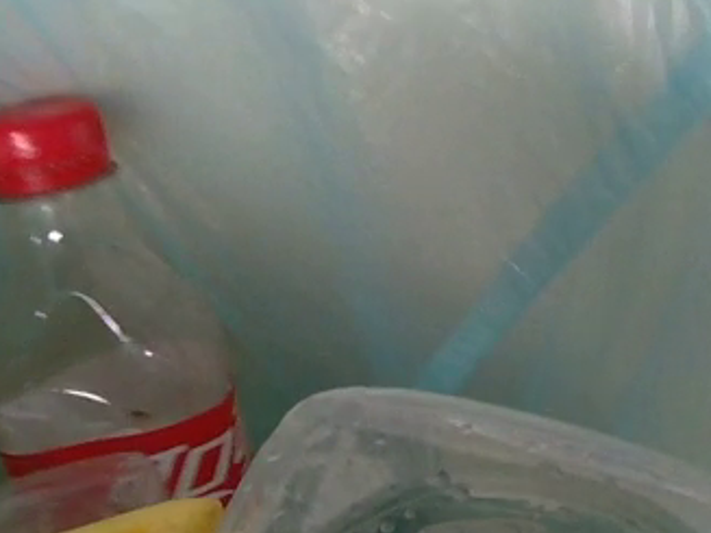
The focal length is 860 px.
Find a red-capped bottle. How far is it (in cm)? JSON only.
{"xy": [107, 353], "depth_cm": 20.7}
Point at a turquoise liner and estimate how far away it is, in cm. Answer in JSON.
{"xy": [433, 7], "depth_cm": 17.1}
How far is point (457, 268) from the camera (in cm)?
21.1
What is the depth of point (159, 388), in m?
0.208
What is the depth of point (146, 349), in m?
0.210
